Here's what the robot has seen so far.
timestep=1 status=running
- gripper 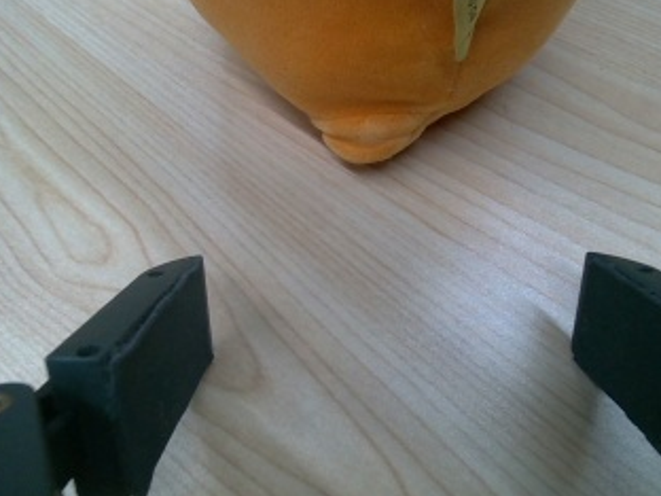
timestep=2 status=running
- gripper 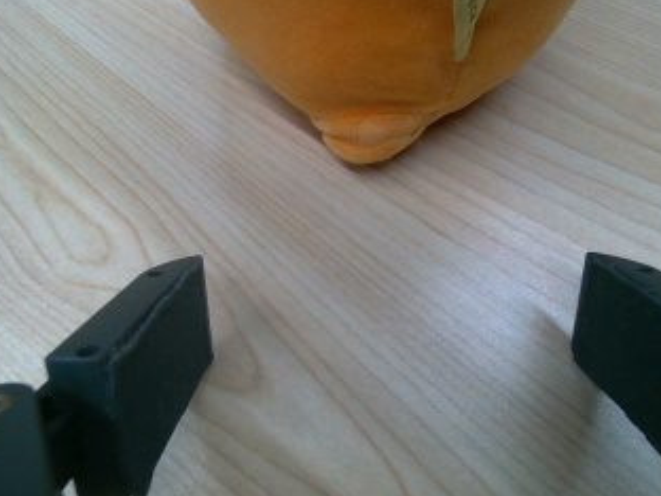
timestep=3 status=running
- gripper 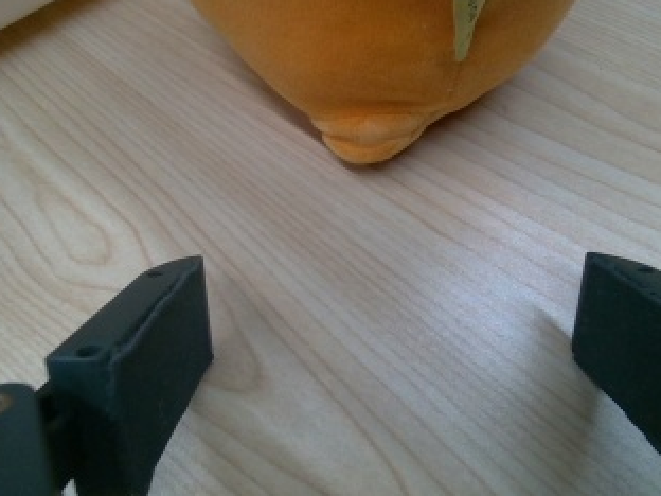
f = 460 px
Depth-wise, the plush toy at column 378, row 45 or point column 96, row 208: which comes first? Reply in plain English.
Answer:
Closer: the plush toy at column 378, row 45
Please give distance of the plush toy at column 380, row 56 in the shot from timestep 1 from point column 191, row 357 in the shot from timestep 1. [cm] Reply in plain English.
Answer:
Approximately 6.7 centimetres.
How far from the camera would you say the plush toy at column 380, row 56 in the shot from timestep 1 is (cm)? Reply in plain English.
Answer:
The depth is 9.1 centimetres.
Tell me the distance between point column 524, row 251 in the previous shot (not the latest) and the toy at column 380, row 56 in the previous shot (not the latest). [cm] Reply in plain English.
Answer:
The distance is about 5.7 centimetres.
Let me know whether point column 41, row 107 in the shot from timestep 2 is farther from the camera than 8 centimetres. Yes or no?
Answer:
yes
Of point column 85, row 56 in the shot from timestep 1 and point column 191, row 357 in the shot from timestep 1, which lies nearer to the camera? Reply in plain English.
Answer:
That would be point column 191, row 357 in the shot from timestep 1.
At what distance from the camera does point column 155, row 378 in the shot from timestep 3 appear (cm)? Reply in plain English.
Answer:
It's roughly 6.7 centimetres from the lens.
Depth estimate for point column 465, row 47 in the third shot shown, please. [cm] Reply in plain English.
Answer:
Estimated at 9.0 centimetres.
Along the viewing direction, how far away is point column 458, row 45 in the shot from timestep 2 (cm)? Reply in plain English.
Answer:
It's 8.8 centimetres away.
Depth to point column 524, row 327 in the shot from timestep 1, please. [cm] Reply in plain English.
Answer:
Close to 10.1 centimetres.
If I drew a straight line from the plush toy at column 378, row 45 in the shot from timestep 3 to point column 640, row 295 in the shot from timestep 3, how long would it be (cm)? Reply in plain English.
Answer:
Somewhere around 6.4 centimetres.
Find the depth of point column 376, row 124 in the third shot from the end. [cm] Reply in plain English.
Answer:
Roughly 10.6 centimetres from the viewpoint.
